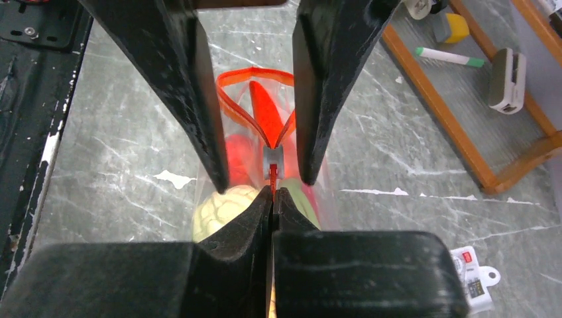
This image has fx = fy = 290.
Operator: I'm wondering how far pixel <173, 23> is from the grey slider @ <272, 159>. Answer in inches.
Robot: ~2.8 inches
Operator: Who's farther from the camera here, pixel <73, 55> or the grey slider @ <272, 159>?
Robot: Pixel <73, 55>
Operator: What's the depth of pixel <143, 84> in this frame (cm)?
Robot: ~35.1 centimeters
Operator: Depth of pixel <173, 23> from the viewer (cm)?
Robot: ~6.9 centimeters
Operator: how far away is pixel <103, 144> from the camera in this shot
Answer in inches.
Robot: ~12.7 inches
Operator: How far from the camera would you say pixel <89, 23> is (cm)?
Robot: ~35.5 centimeters
